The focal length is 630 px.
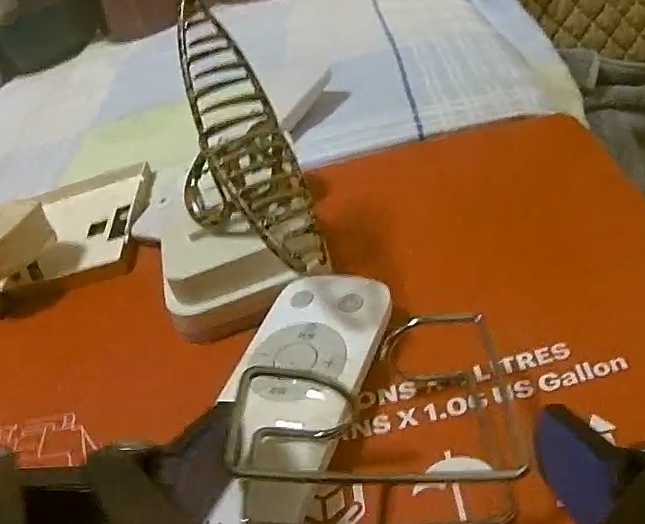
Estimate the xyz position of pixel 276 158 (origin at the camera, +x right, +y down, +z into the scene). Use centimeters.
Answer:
(-1.5, -3.4, 21.2)

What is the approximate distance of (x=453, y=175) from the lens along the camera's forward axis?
28.1cm

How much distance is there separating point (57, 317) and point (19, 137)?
263 mm

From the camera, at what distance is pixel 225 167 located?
8.04 inches

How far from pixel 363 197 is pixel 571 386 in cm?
13.7

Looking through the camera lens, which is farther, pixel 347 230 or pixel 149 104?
pixel 149 104

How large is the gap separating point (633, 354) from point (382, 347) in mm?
82

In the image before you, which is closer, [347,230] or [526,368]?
[526,368]

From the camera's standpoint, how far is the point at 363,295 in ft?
0.696

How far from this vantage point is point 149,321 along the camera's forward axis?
25.6 centimetres

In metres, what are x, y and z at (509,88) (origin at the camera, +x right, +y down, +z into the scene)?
(0.100, -0.095, 0.330)

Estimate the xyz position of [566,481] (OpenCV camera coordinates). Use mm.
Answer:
(43, 40, 105)

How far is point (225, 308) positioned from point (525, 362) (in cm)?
10.6

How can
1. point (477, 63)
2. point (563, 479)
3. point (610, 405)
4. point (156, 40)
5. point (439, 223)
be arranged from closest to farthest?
point (563, 479)
point (610, 405)
point (439, 223)
point (477, 63)
point (156, 40)

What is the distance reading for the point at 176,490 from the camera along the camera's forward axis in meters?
0.096

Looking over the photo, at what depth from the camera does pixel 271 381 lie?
191mm

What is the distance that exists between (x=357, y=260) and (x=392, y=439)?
8.7cm

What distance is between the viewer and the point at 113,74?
52.4 centimetres

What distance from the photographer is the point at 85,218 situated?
0.335 meters

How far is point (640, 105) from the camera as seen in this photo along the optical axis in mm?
641

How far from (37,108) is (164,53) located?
4.83 inches

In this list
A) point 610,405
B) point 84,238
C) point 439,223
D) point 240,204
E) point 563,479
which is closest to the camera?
point 563,479

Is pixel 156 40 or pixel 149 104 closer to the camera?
pixel 149 104
